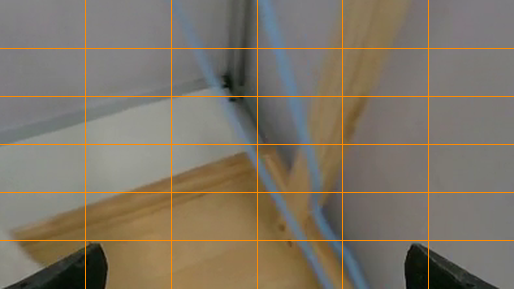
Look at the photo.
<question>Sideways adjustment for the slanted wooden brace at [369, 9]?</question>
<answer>Right 7.2 centimetres</answer>
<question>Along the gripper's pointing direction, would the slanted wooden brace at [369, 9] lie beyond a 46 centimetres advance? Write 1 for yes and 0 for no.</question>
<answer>0</answer>
